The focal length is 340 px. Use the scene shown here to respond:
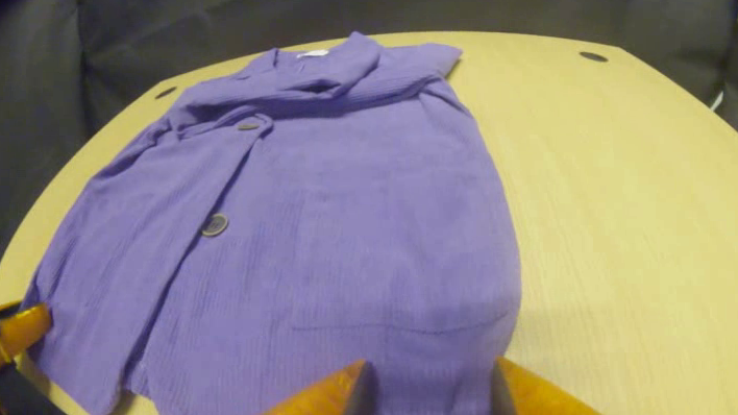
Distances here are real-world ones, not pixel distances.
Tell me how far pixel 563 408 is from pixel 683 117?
439 millimetres

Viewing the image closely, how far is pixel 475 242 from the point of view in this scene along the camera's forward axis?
171mm

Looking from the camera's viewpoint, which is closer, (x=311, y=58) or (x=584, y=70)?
(x=584, y=70)

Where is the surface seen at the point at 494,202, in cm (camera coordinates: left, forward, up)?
(-7.5, 19.1, 0.4)

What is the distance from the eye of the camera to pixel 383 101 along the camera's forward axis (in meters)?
0.31

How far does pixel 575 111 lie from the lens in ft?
0.92

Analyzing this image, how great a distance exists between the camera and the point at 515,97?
0.31 m

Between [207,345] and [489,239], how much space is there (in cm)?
16.5

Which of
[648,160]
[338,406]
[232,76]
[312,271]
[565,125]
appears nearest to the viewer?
[338,406]

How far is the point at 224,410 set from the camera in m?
0.12

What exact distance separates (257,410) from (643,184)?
298 millimetres

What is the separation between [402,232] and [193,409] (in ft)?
0.52

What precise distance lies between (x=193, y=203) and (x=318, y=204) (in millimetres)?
102

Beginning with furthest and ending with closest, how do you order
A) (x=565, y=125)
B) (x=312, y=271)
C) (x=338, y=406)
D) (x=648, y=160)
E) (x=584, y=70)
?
(x=584, y=70)
(x=565, y=125)
(x=648, y=160)
(x=312, y=271)
(x=338, y=406)

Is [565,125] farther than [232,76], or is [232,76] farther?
[232,76]

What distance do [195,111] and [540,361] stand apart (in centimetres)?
39.3

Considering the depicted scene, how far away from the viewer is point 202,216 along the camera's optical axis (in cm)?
21.6

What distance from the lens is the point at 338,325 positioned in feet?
0.48

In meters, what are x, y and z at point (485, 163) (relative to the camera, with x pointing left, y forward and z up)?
(-0.079, 0.221, 0.036)

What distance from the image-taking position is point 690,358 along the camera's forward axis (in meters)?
0.09

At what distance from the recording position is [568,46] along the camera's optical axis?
18.71 inches

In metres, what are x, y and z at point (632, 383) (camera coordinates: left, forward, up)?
(-0.118, 0.097, -0.091)

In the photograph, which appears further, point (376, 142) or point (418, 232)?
point (376, 142)
